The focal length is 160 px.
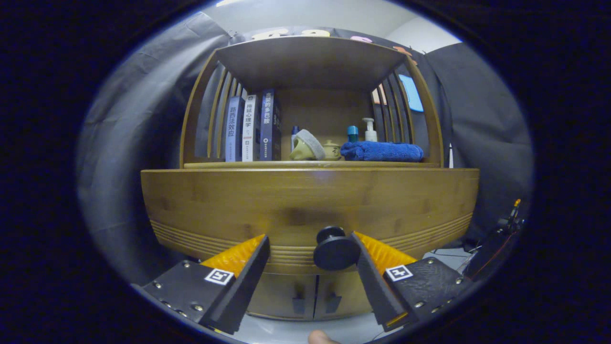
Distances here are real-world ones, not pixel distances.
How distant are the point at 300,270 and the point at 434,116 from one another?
41.7cm

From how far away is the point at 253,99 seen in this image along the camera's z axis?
41.2 cm

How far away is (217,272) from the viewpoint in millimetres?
64

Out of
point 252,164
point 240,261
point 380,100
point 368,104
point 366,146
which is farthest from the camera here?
point 368,104

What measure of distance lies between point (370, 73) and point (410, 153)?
38.2 centimetres

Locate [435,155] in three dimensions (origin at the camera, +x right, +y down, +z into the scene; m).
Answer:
(0.285, -0.059, 0.265)

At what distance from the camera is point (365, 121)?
1.692ft

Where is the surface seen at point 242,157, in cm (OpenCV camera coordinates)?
(-19.4, -6.9, 42.6)

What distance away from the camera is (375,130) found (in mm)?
549

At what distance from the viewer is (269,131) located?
42.2 cm

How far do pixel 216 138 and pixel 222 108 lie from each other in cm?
11.1

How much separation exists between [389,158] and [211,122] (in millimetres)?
444

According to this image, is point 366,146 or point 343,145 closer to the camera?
point 366,146

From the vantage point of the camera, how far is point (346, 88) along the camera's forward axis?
0.556 metres

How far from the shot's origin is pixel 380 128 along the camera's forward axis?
538 mm

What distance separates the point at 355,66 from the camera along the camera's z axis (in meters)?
0.371

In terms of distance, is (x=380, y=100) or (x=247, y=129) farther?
(x=380, y=100)

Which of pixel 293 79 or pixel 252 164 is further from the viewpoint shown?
pixel 293 79

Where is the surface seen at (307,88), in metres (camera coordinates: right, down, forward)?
(-0.008, -0.444, 0.571)

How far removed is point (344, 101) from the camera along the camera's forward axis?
583mm

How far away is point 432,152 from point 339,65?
1.371 feet

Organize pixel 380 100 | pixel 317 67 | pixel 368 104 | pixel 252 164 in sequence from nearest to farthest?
pixel 252 164
pixel 317 67
pixel 380 100
pixel 368 104

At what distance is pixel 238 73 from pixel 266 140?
0.332 meters
